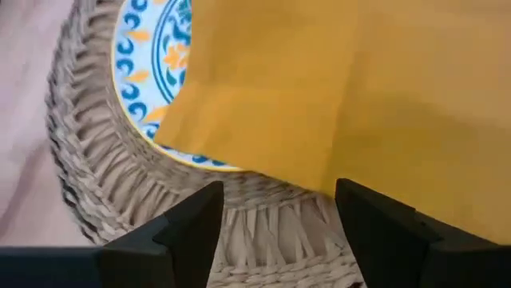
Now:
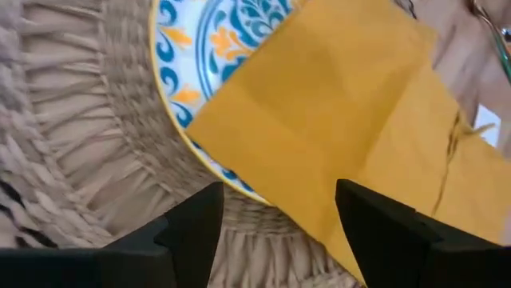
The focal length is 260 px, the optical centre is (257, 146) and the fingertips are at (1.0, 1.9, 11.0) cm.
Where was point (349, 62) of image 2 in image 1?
out of view
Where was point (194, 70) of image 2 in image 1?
[158, 92]
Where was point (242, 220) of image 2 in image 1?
[246, 197]
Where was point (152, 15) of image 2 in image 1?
[113, 74]
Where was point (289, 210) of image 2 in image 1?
[284, 175]
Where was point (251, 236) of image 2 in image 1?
[262, 210]
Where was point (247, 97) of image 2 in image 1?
[206, 86]
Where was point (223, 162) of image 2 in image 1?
[195, 152]
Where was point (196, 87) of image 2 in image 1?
[162, 104]
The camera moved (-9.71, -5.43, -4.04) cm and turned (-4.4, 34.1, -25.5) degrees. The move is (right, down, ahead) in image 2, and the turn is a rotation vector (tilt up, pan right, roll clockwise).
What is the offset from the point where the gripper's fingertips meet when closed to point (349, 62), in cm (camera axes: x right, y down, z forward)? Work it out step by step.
In image 1: out of view, so can't triangulate
Depth by eye ≈ 21.1 cm
Right of the camera = (x − centre x) × depth ÷ focal length = (349 − 257) × 21.1 ÷ 260 = 7.5 cm
Down from the camera = (y − centre y) × depth ÷ focal length = (62 − 146) × 21.1 ÷ 260 = -6.8 cm
Offset = (right, down, depth) − fingertips = (7.5, -6.8, 21.1) − (1.0, 1.9, 11.0) = (6.5, -8.7, 10.1) cm
Between the fingers? no
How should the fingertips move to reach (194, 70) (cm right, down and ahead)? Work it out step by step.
In image 1: (158, 92)
Lens distortion: small
Without the rotation = (158, 92) rotated by (4.4, -34.1, 25.5) degrees = (-40, -73)
Shift in x = -40 − 194 = -234 px
Pixels from centre = -40 − 257 = -297 px
Depth = (focal length × move right − pixels from centre × move ahead) ÷ shift = (260 × (-9.71) − (-297) × (-4.04)) ÷ (-234) = (-2524.6 − 1199.88) ÷ (-234) = -3724.48 ÷ (-234) = 15.9 cm
Right of the camera = (x − centre x) × depth ÷ focal length = (194 − 257) × 15.9 ÷ 260 = -3.9 cm
Down from the camera = (y − centre y) × depth ÷ focal length = (70 − 146) × 15.9 ÷ 260 = -4.6 cm
Offset = (right, down, depth) − fingertips = (-3.9, -4.6, 15.9) − (1.0, 1.9, 11.0) = (-4.9, -6.5, 4.9) cm
Between the fingers? no
